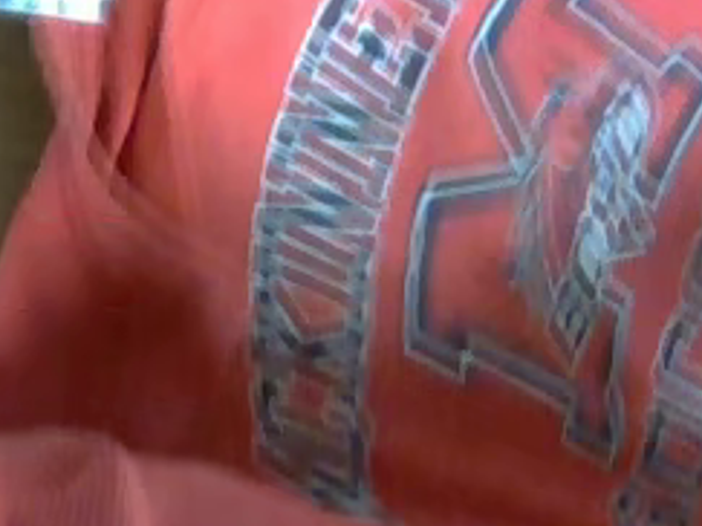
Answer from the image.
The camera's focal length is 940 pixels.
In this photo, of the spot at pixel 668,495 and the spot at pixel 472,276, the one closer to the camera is the spot at pixel 472,276.
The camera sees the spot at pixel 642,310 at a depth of 37 cm.
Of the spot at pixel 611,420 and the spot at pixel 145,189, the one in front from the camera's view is the spot at pixel 145,189.
